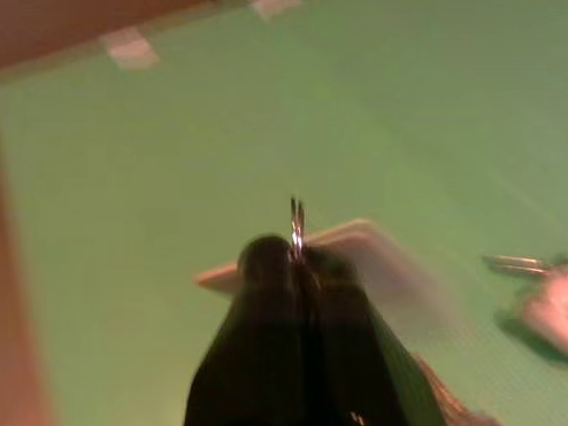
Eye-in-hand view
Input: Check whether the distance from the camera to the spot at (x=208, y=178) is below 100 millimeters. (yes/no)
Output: no
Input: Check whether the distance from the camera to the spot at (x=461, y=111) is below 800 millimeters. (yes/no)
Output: yes
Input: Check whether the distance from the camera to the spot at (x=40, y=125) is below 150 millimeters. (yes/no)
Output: no
